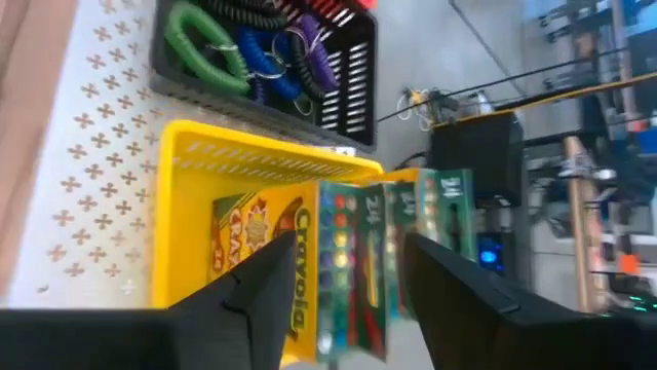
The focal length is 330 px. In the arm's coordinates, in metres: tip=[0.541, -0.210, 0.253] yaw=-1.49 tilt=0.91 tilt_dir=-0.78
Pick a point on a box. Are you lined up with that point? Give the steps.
Box: pixel (306, 207)
Spot straight below the gripper: (197, 245)
Gap right in the picture: about 0.006 m
Gap up in the picture: about 0.016 m
Picture right, in the arm's axes = (cos(yaw), sin(yaw)) = (cos(-1.49), sin(-1.49)) = (0.081, -0.997)
Picture up, in the arm's axes = (-sin(yaw), cos(yaw)) = (0.997, 0.081)
Move = gap right * picture right + gap up * picture up = 0.006 * (0.081, -0.997) + 0.016 * (0.997, 0.081) = (0.016, -0.005) m
New position = tip + move = (0.541, -0.210) + (0.016, -0.005) = (0.557, -0.215) m
Length of the move = sqrt(0.016^2 + (-0.005)^2) = 0.017 m
Lined up (within 0.02 m)? 0.017 < 0.02, so yes
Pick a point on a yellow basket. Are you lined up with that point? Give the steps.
Yellow basket: pixel (220, 162)
Spot straight below the gripper: (197, 245)
Gap right in the picture: about -0.002 m
Gap up in the picture: about 0.045 m
Picture right, in the arm's axes = (cos(yaw), sin(yaw)) = (cos(-1.49), sin(-1.49)) = (0.081, -0.997)
Picture up, in the arm's axes = (-sin(yaw), cos(yaw)) = (0.997, 0.081)
Move = gap right * picture right + gap up * picture up = -0.002 * (0.081, -0.997) + 0.045 * (0.997, 0.081) = (0.045, 0.006) m
New position = tip + move = (0.541, -0.210) + (0.045, 0.006) = (0.586, -0.204) m
Length of the move = sqrt(0.045^2 + 0.006^2) = 0.045 m
Lined up (within 0.02 m)? 0.045 >= 0.02, so no
